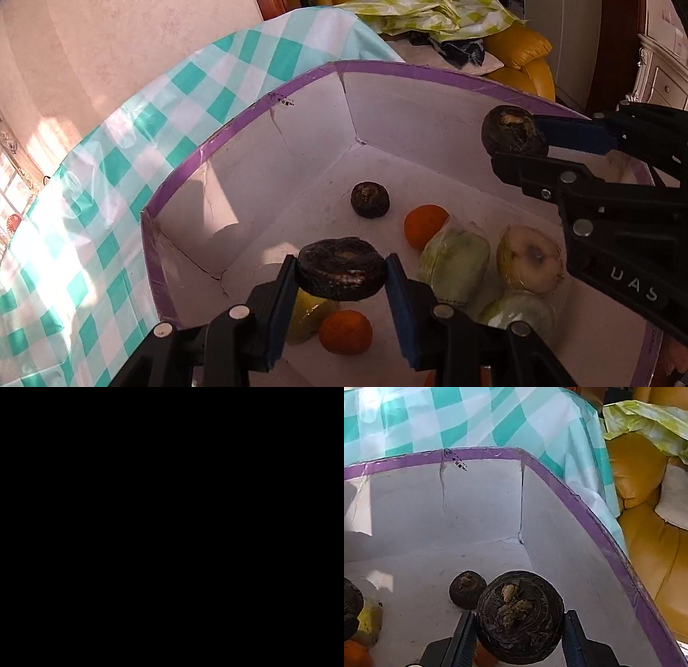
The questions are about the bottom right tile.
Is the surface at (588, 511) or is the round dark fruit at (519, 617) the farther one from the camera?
The surface at (588, 511)
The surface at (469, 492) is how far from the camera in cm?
30.5 cm
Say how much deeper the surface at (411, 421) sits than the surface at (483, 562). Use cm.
20.4 cm
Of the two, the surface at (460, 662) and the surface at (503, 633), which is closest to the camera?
The surface at (460, 662)
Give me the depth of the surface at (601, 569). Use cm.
17.9 cm
